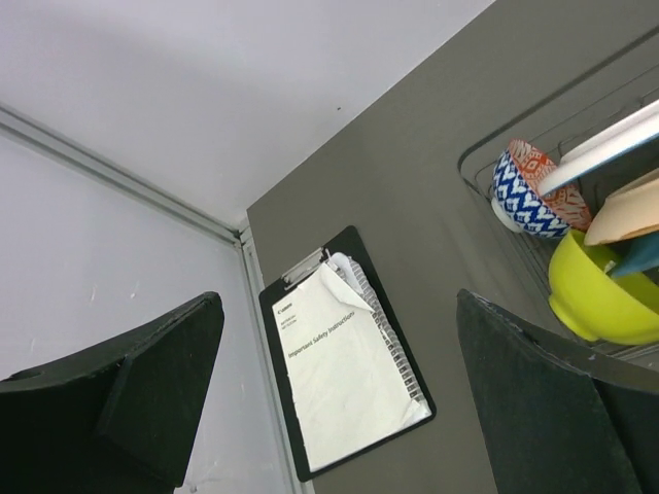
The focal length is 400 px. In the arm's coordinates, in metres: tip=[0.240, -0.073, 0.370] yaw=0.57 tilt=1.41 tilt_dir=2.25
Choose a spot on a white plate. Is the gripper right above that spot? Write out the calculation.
White plate: at (644, 131)
Where the gripper would land: (539, 408)
Offset right in the image ≈ 0.136 m
Offset up in the image ≈ 0.144 m
Image right, in the arm's axes = (cos(yaw), sin(yaw)) = (cos(0.57), sin(0.57)) = (0.842, 0.540)
Image up, in the arm's axes = (-sin(yaw), cos(yaw)) = (-0.540, 0.842)
Move = offset right × image right + offset up × image up = 0.136 × (0.842, 0.540) + 0.144 × (-0.540, 0.842) = (0.037, 0.195) m
Goal = tip + move = (0.240, -0.073) + (0.037, 0.195) = (0.277, 0.122) m
Length of the move = √(0.037² + 0.195²) = 0.198 m
Lined up (within 0.02 m)? 0.198 ≥ 0.02, so no
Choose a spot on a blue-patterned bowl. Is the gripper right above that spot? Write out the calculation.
Blue-patterned bowl: at (548, 216)
Where the gripper would land: (539, 408)
Offset right in the image ≈ 0.062 m
Offset up in the image ≈ 0.148 m
Image right, in the arm's axes = (cos(yaw), sin(yaw)) = (cos(0.57), sin(0.57)) = (0.842, 0.540)
Image up, in the arm's axes = (-sin(yaw), cos(yaw)) = (-0.540, 0.842)
Move = offset right × image right + offset up × image up = 0.062 × (0.842, 0.540) + 0.148 × (-0.540, 0.842) = (-0.028, 0.158) m
Goal = tip + move = (0.240, -0.073) + (-0.028, 0.158) = (0.212, 0.085) m
Length of the move = √((-0.028)² + 0.158²) = 0.160 m
Lined up (within 0.02 m)? 0.160 ≥ 0.02, so no
